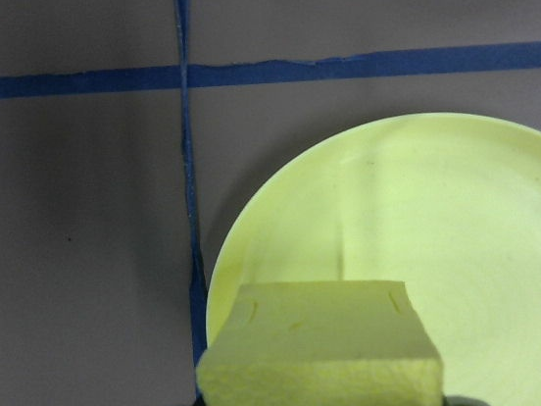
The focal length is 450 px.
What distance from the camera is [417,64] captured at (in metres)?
0.19

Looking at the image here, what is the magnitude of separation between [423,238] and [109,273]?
15.6 centimetres

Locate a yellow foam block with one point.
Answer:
(321, 358)

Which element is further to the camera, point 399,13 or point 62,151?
point 62,151

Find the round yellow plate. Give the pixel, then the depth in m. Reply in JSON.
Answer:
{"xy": [439, 221], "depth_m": 0.198}

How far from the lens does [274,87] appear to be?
0.20m

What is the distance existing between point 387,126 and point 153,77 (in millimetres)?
109

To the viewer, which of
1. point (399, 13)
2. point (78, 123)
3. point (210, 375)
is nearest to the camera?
point (210, 375)

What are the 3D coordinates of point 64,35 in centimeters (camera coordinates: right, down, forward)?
(-9.7, -7.9, 21.8)

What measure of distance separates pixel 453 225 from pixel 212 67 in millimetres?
129

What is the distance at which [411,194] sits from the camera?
198 mm

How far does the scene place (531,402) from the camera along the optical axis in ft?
0.67

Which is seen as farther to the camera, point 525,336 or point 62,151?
point 62,151

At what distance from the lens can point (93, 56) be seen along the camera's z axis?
216 millimetres

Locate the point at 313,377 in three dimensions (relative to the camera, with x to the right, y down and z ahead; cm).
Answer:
(1.1, 4.7, 12.1)

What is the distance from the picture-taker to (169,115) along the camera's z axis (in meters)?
0.21

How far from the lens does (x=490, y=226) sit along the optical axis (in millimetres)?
195

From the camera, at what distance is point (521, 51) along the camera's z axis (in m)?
0.18

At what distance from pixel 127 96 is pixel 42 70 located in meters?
0.04
